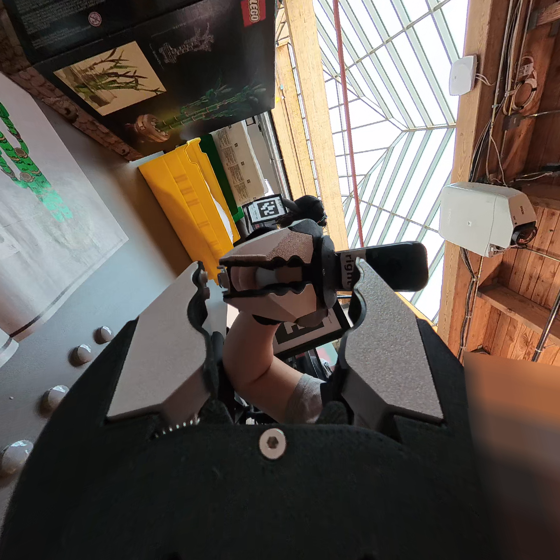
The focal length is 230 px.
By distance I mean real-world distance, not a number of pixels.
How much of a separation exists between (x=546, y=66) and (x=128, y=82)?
3176 millimetres

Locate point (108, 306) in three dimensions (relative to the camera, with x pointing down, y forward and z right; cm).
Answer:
(2.7, 24.3, -17.8)

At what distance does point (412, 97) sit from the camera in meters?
4.644

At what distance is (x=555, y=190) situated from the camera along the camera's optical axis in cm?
200.9

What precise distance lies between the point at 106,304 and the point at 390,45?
21.981ft

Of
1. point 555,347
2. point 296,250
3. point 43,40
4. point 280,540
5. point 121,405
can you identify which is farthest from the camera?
point 555,347

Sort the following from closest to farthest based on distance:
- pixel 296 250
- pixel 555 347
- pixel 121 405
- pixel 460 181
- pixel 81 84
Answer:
pixel 121 405
pixel 296 250
pixel 81 84
pixel 460 181
pixel 555 347

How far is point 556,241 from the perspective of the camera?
221.9 centimetres

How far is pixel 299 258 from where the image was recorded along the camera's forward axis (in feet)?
0.590

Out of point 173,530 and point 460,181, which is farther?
point 460,181

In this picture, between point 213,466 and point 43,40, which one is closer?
point 213,466

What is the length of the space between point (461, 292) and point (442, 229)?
1115mm

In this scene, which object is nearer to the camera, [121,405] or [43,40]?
[121,405]

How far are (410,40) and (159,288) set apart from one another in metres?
6.177

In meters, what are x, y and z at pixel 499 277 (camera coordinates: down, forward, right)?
(-0.027, 2.915, 2.726)

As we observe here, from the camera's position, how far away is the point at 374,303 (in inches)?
3.74

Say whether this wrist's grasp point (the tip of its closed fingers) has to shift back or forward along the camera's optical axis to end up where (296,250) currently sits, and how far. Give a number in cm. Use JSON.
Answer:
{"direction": "forward", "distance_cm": 2.2}

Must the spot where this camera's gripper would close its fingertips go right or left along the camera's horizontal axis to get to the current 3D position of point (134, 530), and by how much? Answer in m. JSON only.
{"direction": "left", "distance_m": 0.024}

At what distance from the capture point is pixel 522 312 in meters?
2.552

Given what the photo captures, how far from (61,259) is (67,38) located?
0.651 feet

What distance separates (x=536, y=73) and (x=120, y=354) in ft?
10.682

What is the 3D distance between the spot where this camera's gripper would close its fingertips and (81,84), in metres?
0.293

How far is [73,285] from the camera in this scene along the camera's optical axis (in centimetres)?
20.9

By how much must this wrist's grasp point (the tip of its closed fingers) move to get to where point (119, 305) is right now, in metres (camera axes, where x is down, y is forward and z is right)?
(0.042, 0.106, -0.177)

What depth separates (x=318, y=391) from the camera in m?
0.438

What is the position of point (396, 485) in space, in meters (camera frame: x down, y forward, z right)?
(0.039, 0.044, 0.022)

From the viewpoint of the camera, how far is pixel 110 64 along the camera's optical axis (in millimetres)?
235
